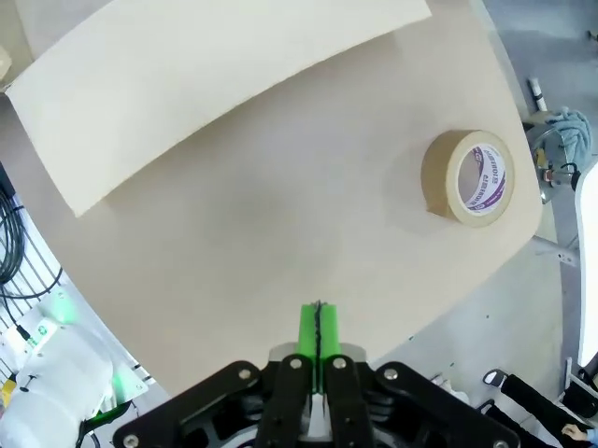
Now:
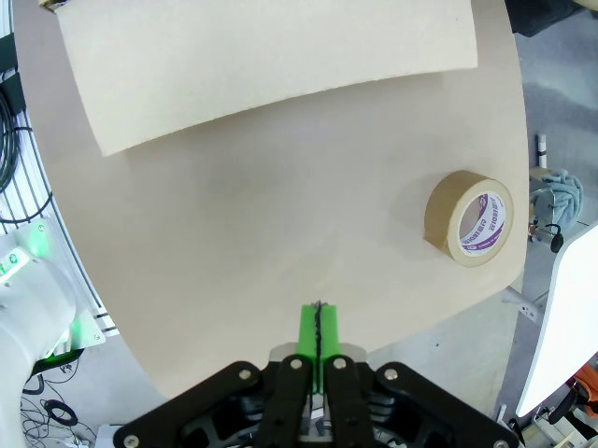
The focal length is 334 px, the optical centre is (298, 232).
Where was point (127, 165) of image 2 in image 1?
[116, 216]
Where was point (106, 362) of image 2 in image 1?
hidden
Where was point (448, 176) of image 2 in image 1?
[435, 141]
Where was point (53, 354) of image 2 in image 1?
[100, 411]
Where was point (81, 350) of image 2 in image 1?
[128, 403]
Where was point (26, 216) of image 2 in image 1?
[45, 287]
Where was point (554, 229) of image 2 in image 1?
[570, 168]
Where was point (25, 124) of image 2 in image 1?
[21, 204]
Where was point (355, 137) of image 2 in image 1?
[326, 129]
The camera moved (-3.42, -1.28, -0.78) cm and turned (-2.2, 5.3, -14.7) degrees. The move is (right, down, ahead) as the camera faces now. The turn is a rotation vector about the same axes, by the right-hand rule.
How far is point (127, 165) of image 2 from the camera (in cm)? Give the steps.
In image 1: (116, 216)
Lens distortion: too large to triangulate
Estimated depth ≈ 29.9 cm
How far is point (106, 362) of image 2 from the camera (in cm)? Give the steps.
In image 1: hidden, so can't triangulate
Estimated depth ≈ 130.0 cm
